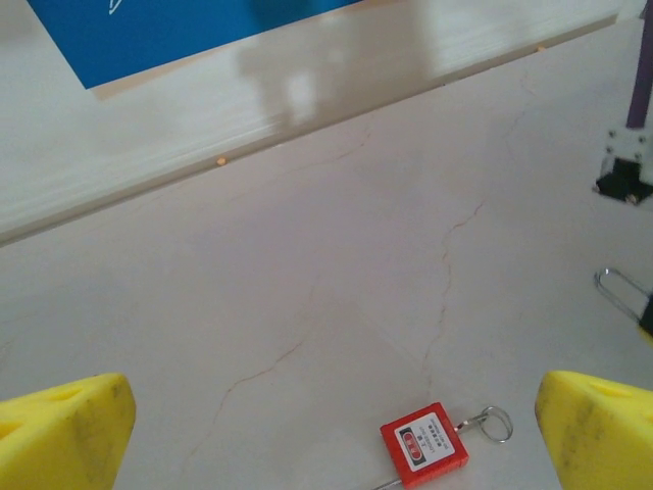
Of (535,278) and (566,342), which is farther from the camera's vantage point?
(535,278)

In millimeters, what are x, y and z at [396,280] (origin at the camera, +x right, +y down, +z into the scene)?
(63, 32, 364)

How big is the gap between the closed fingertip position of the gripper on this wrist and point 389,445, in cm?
19.6

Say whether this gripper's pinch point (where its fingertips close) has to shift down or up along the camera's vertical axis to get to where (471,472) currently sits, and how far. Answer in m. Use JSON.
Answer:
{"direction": "down", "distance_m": 0.114}

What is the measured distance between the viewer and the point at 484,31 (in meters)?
0.549

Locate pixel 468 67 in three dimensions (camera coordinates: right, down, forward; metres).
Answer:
(0.206, -0.256, 0.578)

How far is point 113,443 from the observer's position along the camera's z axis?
0.087 metres

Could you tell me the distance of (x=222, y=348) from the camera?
34.6 cm

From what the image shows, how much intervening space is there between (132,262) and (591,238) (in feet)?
1.495

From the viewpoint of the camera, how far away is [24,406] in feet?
0.245

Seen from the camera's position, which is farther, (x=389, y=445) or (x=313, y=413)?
(x=313, y=413)

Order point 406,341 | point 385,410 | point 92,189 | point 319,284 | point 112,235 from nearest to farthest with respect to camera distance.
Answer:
point 385,410
point 406,341
point 319,284
point 112,235
point 92,189

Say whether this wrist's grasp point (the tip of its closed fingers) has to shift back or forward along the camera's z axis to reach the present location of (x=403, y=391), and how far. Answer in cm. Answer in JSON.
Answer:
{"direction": "forward", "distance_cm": 20.6}

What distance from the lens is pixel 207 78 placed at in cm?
46.3

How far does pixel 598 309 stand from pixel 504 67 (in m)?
0.389

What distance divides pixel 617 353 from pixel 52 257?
1.828ft

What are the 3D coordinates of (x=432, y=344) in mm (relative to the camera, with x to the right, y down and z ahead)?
(84, 80, 320)

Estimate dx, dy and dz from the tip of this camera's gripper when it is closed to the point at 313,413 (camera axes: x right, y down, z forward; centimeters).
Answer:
(-1.2, 9.2, 20.6)

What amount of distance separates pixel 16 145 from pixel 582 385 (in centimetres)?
55.0

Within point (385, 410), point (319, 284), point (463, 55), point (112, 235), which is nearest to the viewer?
point (385, 410)

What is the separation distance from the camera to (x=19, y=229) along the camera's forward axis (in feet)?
1.638

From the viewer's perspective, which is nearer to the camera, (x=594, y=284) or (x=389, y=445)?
(x=389, y=445)

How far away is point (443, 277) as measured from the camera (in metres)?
0.359

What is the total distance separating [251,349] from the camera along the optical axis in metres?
0.342

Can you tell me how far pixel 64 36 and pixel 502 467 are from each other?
52.7cm

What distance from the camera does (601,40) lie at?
0.569 m

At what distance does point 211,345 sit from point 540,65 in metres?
0.557
